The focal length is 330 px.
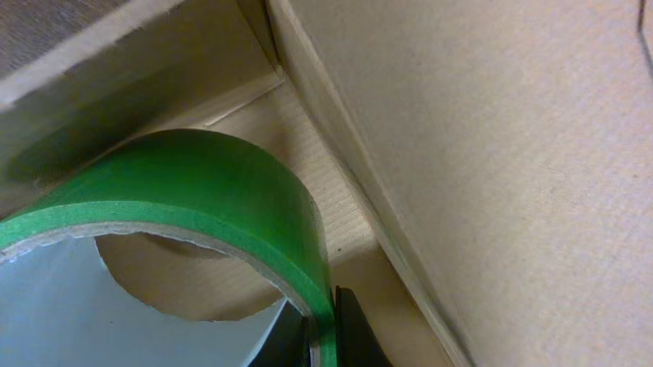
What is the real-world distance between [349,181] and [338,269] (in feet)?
0.145

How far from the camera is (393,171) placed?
15.8 centimetres

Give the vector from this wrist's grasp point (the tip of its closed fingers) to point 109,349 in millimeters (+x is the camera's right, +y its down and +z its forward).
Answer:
(-74, 23, 19)

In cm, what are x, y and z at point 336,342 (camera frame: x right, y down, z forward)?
(0.3, 3.8, 7.9)

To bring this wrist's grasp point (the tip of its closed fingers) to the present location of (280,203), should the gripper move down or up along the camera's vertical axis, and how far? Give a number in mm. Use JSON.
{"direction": "up", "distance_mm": 29}

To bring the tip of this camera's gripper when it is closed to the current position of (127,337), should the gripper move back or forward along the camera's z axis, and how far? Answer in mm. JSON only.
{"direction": "forward", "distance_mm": 25}

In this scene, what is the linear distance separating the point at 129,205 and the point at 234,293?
110mm

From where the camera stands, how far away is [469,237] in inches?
6.46

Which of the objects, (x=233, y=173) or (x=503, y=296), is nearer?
(x=233, y=173)

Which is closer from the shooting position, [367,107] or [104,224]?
[104,224]

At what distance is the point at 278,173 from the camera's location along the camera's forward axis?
0.111 meters

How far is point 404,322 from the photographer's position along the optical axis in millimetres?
170

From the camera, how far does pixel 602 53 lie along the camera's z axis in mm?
152

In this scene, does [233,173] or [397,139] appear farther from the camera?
[397,139]

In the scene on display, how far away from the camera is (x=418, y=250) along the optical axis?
0.164 m

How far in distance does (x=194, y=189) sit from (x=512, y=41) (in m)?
0.152

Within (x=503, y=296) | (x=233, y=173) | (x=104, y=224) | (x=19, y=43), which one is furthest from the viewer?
(x=503, y=296)

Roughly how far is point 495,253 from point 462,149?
0.056 m

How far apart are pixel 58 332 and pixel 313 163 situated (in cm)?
11.1

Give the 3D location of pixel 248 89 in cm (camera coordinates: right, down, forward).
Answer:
(-3.4, -4.2, 15.0)

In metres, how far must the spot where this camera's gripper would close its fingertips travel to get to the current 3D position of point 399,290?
0.084

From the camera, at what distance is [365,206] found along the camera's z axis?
0.526 feet

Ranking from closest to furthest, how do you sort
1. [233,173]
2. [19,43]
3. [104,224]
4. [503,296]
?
[104,224], [233,173], [19,43], [503,296]

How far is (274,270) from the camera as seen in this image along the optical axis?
76mm

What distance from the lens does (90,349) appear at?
109mm

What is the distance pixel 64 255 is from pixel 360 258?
11.9 cm

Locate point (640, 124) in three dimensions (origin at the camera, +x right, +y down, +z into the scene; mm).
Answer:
(152, -28, 158)
